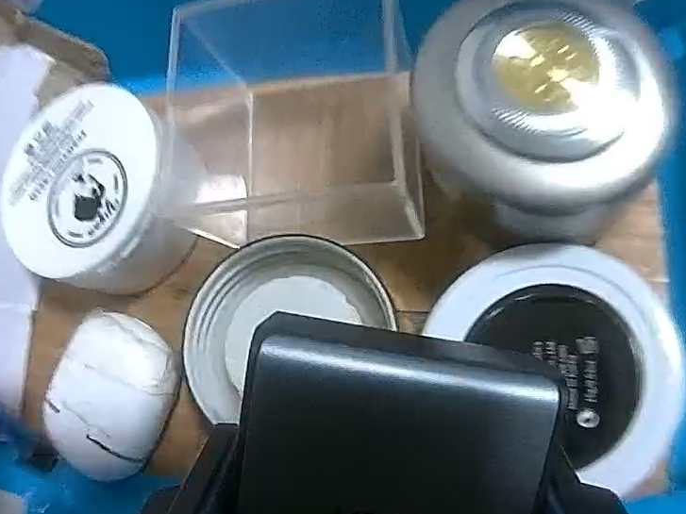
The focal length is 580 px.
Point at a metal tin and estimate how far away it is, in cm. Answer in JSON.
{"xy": [280, 296], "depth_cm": 16.9}
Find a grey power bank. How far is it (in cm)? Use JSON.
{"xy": [384, 475], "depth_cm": 9.1}
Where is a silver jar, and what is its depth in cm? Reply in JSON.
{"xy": [540, 98], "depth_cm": 12.7}
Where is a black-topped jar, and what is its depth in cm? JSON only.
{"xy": [559, 343], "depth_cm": 14.6}
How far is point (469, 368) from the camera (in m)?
0.09
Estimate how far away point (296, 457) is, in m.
0.09
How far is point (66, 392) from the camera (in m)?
0.17
